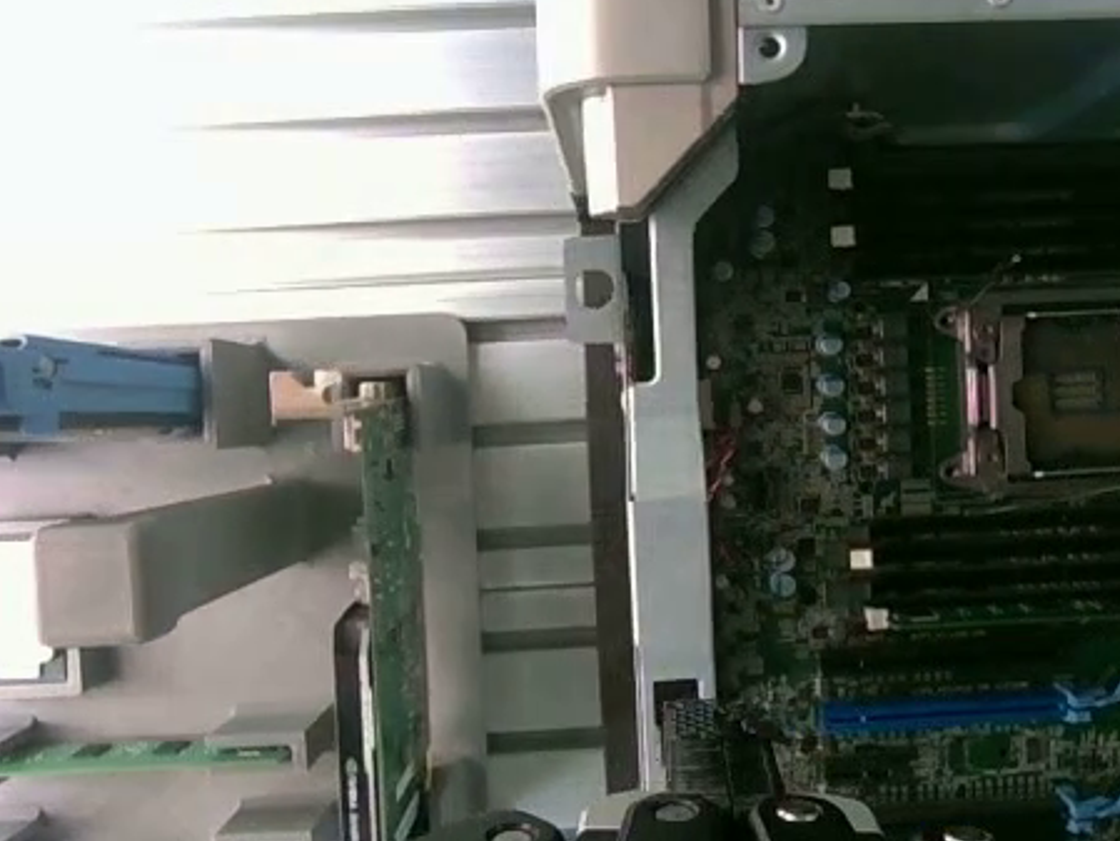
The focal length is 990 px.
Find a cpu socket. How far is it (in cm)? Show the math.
Pixel: (1071, 373)
Edge pixels: (1069, 287), (1079, 474)
Span in pixels = sqrt((1079 - 1069)^2 + (474 - 287)^2) = 187 px
Actual span: about 6.9 cm
Depth = focal length * actual span / span in pixels = 990 * 6.9 / 187 = 36.5 cm
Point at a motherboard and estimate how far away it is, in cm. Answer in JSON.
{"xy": [1071, 445], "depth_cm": 36.2}
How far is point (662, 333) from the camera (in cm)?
22.5
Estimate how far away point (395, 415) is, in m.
0.32
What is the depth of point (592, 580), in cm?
38.0
